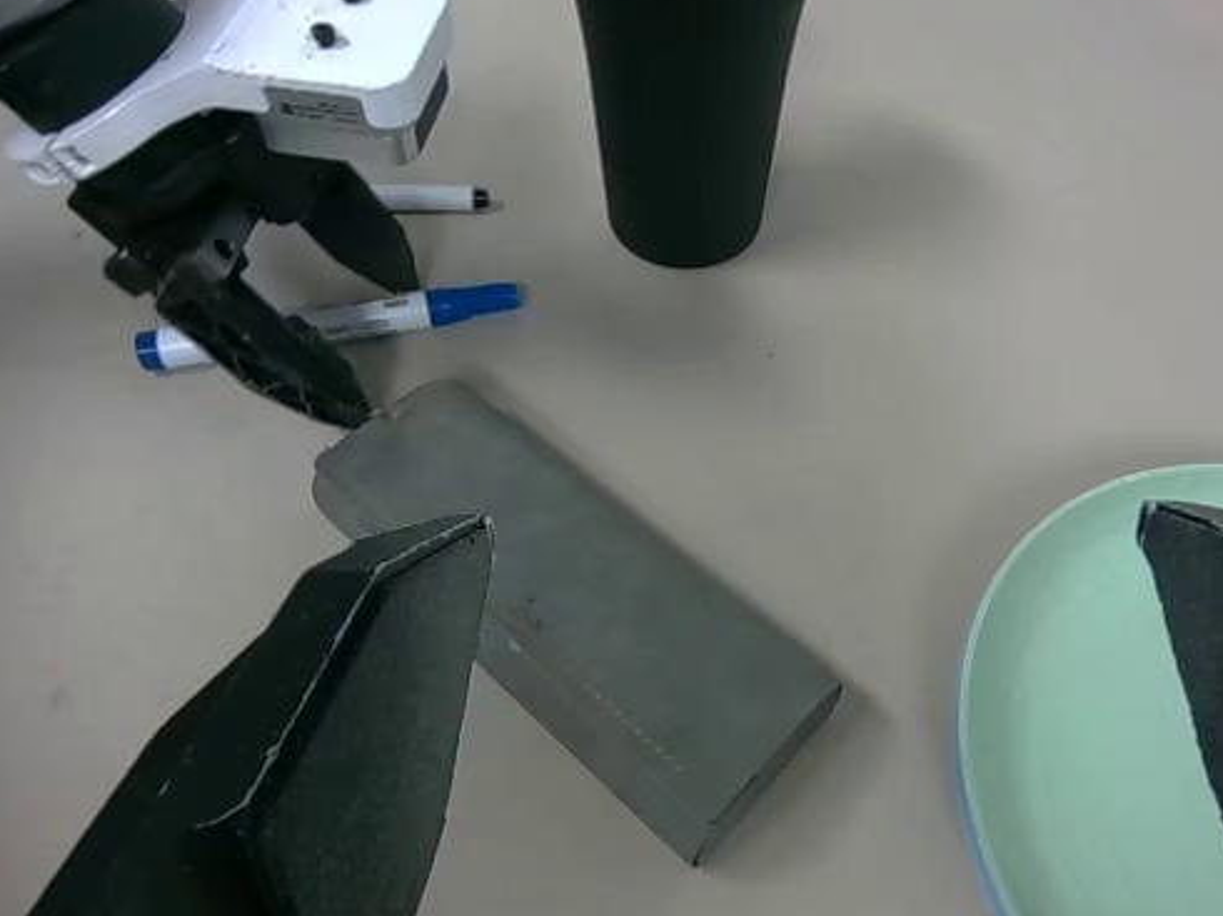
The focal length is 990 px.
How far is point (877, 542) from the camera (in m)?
0.29
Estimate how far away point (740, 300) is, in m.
0.35
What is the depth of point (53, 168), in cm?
24.1
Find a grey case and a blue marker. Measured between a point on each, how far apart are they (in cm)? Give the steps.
Grey case: at (642, 662), depth ≈ 24.7 cm
Blue marker: at (475, 300), depth ≈ 33.5 cm
Difference in the image plane ≈ 12.1 cm
Depth difference = 33.5 − 24.7 = 8.8 cm
Straight-line distance = √(difference in the image plane² + depth difference²) = √(12.1² + 8.8²) = 15.0 cm
